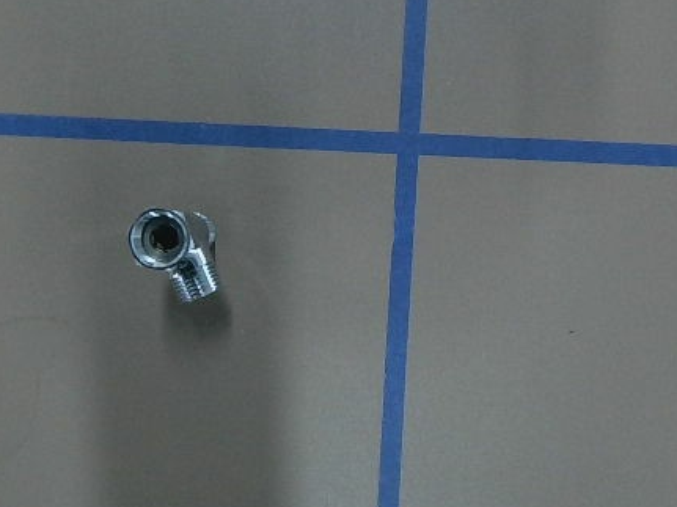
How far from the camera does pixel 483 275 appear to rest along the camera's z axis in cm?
33.8

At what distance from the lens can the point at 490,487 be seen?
34.4cm

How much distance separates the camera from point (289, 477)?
1.141 feet

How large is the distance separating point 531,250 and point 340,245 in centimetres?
9.0

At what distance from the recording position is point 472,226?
1.105 feet

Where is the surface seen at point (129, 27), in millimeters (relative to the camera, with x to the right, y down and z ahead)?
(-96, -105, 339)

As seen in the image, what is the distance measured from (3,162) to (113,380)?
114 millimetres

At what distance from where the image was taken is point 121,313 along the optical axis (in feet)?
1.138

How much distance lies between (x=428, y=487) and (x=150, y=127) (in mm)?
215

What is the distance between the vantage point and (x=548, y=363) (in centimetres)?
33.9

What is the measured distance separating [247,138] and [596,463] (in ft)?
0.740

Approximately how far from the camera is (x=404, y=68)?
1.096ft

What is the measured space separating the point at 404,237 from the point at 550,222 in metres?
0.069

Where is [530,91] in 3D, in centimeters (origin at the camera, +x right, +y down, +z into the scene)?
(8.9, -7.5, 33.2)

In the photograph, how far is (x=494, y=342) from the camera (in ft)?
1.114

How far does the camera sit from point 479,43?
0.332 m

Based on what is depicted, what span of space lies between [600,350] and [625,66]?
133 mm

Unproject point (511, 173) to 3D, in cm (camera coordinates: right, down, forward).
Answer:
(8.1, -3.7, 33.5)
